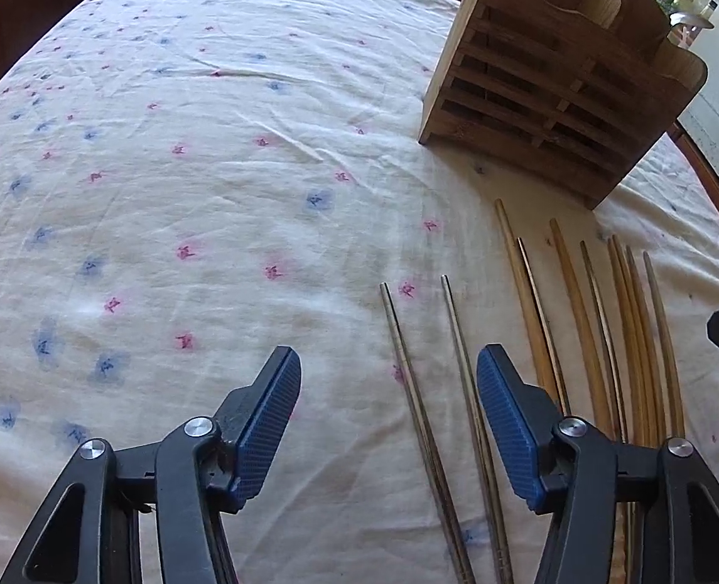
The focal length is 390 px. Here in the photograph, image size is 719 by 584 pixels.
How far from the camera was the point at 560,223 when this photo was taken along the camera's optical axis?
0.220 meters

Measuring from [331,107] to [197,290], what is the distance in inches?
5.62

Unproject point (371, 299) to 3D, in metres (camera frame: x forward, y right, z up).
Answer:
(0.163, 0.005, -0.003)

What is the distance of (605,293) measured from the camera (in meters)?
0.201

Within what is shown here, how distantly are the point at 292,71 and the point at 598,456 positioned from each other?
26.7cm

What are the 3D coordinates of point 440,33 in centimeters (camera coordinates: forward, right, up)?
(32.5, 7.9, 26.1)

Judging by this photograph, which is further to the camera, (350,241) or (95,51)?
(95,51)

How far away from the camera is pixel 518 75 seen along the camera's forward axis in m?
0.172

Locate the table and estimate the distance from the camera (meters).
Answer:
(185, 156), 0.175 meters

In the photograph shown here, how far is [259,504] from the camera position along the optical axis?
4.50 inches

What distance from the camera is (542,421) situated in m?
0.080

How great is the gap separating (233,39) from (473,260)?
0.790ft

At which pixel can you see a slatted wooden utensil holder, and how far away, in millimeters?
(556, 93), 175 millimeters

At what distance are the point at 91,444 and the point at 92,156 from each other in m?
0.160

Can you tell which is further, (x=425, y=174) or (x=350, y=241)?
(x=425, y=174)

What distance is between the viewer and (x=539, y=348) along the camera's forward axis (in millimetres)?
167

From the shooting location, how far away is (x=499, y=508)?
0.130m

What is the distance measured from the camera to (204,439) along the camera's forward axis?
7.4cm

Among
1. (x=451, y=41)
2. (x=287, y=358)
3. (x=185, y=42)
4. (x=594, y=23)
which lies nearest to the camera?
(x=287, y=358)
